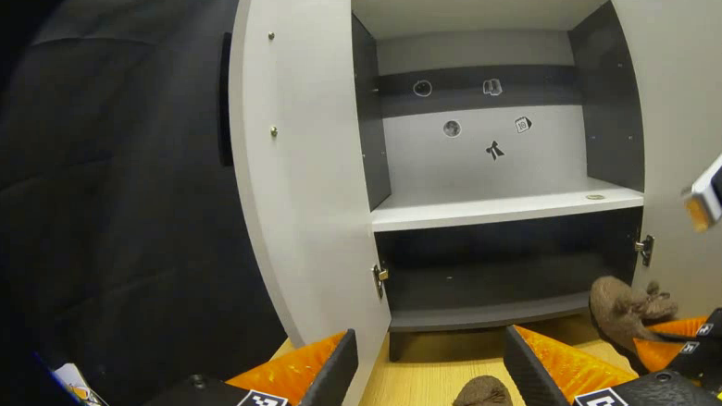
**Range to the surface at (233, 221)?
1) 0.107 m
2) 0.440 m
3) 0.217 m
4) 0.894 m**
4

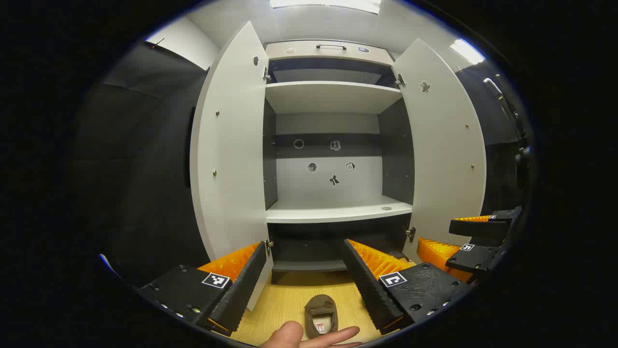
**Range to the surface at (409, 224)?
1) 0.640 m
2) 0.388 m**
2

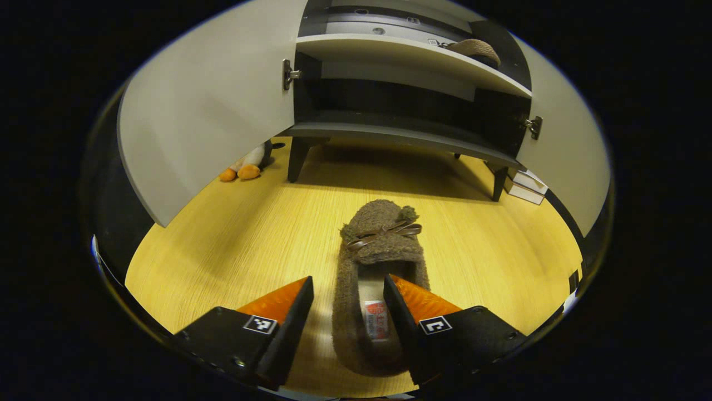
**Range to the surface at (456, 273)?
1) 0.092 m
2) 0.047 m
3) 0.180 m**
3

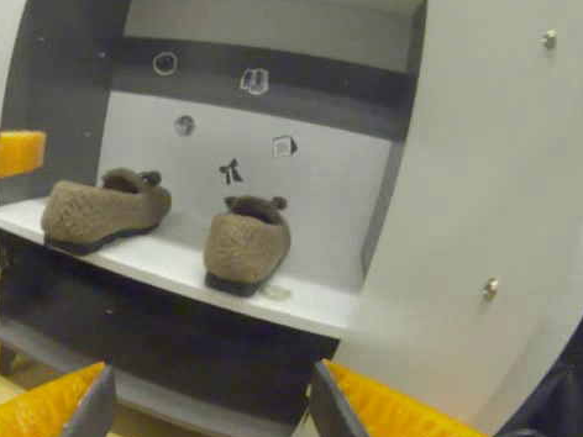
**Range to the surface at (528, 299)?
1) 0.104 m
2) 0.147 m**
1

